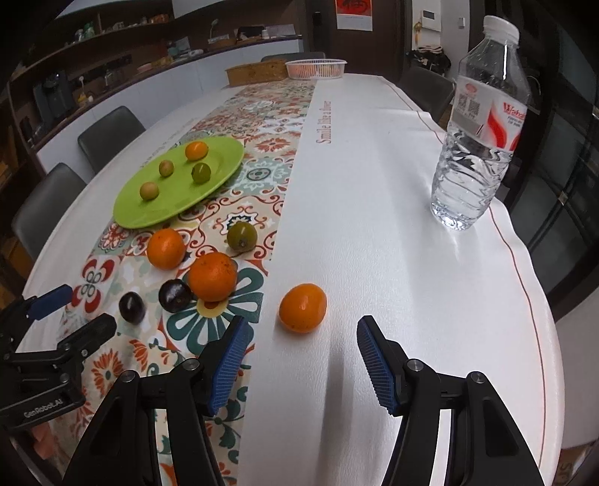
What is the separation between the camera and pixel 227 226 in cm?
22.9

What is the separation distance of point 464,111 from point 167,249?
0.919ft

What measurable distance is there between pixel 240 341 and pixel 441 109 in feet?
1.992

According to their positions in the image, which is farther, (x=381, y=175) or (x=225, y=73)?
(x=225, y=73)

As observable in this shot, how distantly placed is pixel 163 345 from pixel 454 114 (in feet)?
1.035

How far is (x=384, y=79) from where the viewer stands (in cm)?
73.9

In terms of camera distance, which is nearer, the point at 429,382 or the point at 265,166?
the point at 429,382

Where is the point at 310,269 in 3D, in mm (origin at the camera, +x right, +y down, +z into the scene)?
(6, 10, 191)

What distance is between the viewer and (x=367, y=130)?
0.357m

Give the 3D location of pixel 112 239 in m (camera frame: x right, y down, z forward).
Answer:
(-0.266, -0.025, 0.241)

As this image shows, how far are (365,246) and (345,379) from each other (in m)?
0.115

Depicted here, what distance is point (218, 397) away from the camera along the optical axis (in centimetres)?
6.7

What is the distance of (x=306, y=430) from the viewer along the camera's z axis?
117mm

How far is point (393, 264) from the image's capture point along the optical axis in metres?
0.188

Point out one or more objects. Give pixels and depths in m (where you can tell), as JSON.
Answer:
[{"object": "water bottle", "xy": [477, 149]}, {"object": "long white table", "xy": [374, 168], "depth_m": 0.277}, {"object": "small orange", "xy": [302, 307], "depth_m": 0.143}]

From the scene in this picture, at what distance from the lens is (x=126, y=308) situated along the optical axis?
15.5 cm

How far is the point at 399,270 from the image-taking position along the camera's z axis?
0.184 metres

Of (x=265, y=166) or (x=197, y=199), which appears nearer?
(x=197, y=199)
